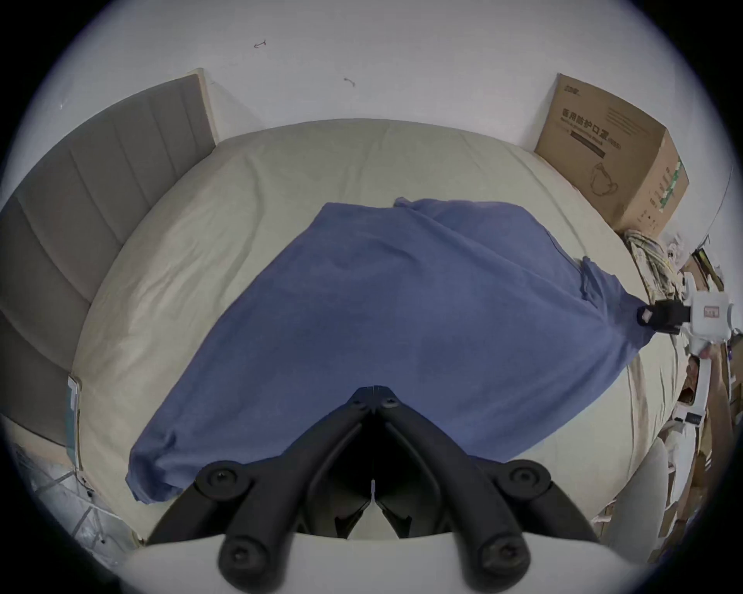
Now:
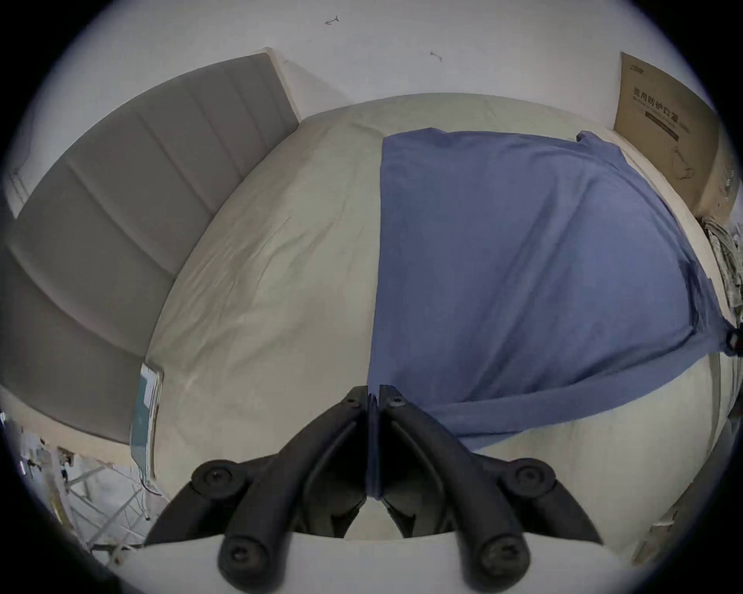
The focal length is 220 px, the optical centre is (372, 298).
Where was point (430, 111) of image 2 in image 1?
[319, 142]
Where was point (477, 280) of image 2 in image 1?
[248, 323]
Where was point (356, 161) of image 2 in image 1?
[222, 203]
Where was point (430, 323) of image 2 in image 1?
[210, 355]
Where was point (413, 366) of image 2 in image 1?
[196, 386]
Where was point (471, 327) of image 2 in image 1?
[234, 362]
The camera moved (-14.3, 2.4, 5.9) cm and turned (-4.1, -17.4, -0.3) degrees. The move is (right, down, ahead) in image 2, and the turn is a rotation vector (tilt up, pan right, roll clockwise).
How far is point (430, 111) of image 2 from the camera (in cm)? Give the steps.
Match in image 1: (319, 142)
Lens distortion: too large to triangulate
Depth ≈ 42.2 cm
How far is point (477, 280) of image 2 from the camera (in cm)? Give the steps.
Match in image 1: (248, 323)
Lens distortion: too large to triangulate
Depth ≈ 16.6 cm
